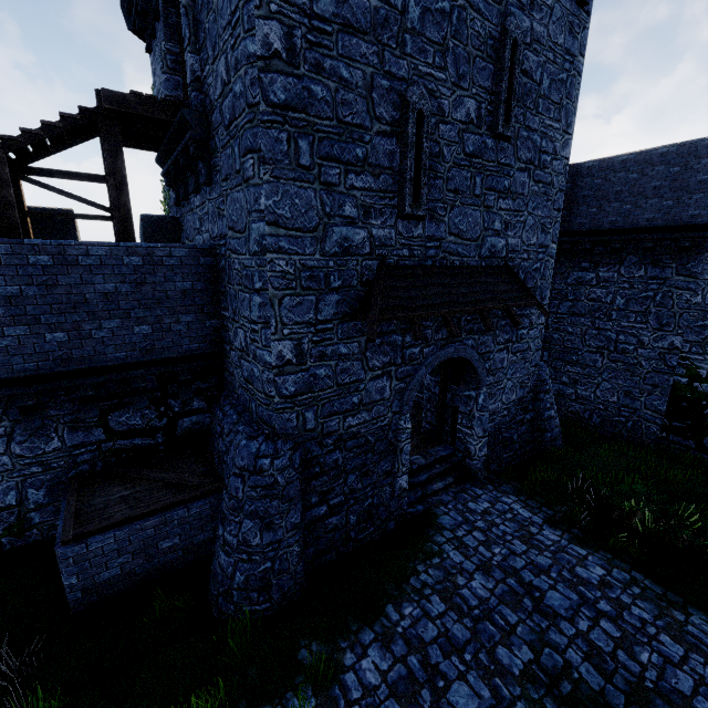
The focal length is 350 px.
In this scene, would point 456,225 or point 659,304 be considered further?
point 659,304

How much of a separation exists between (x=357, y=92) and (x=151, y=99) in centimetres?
457

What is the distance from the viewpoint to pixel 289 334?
21.7 ft

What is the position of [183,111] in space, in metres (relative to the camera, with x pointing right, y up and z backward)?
(-3.46, 4.92, -7.17)

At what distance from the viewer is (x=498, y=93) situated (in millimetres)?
8242

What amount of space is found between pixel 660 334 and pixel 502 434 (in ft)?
23.7

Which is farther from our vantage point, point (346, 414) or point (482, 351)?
point (482, 351)

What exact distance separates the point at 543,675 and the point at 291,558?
182 inches

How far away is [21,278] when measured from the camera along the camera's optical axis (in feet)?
21.8

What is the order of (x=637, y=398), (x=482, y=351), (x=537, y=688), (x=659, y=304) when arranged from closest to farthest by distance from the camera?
(x=537, y=688) < (x=482, y=351) < (x=659, y=304) < (x=637, y=398)

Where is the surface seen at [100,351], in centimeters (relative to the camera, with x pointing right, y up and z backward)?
(-544, 6, -759)

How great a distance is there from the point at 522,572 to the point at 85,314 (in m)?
10.6

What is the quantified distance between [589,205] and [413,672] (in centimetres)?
1585

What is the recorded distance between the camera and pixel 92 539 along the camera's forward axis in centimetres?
661

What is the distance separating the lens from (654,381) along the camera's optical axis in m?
13.2

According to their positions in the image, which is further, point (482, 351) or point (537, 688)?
point (482, 351)

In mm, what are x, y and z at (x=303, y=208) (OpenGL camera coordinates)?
(-889, 2570, -6254)

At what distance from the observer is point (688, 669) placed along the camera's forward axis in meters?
5.72

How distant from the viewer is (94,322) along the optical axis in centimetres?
743

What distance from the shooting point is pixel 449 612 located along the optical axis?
21.7ft

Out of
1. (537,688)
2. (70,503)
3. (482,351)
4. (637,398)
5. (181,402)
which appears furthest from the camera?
(637,398)

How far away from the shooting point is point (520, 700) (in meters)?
5.38

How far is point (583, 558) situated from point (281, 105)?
10814mm
